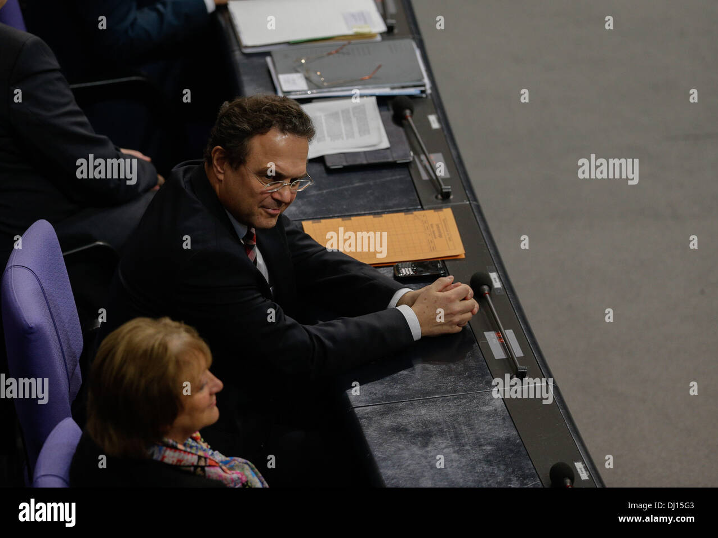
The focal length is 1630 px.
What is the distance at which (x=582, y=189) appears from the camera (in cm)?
718

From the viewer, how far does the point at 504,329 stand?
13.2ft

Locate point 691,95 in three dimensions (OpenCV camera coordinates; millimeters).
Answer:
(1679, -878, 8260)

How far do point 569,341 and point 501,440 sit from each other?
2.46m

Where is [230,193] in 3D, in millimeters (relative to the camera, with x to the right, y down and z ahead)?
(-298, -175, 3771)

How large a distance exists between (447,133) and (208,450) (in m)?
2.20

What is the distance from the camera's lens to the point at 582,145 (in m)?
7.62

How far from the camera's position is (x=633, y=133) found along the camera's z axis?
306 inches

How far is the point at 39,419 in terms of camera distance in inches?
141

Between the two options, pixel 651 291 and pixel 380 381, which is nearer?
pixel 380 381

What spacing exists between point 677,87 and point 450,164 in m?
3.69

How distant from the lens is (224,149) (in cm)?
372

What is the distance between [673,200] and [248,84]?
2384mm

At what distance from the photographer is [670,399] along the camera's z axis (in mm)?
5572

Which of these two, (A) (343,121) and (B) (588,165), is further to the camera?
(B) (588,165)

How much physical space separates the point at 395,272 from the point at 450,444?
0.91m

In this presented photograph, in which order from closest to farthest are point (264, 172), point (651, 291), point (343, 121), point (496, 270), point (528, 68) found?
point (264, 172)
point (496, 270)
point (343, 121)
point (651, 291)
point (528, 68)

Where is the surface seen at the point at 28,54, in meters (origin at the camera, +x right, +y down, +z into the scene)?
(-0.95, -0.62, 4.68)

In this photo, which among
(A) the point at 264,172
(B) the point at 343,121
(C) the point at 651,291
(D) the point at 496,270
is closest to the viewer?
(A) the point at 264,172

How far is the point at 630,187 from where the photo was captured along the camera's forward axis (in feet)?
23.8

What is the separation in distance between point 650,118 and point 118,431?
5.55 m

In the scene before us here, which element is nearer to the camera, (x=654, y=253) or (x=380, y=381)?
(x=380, y=381)

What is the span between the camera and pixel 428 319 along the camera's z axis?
3889 mm
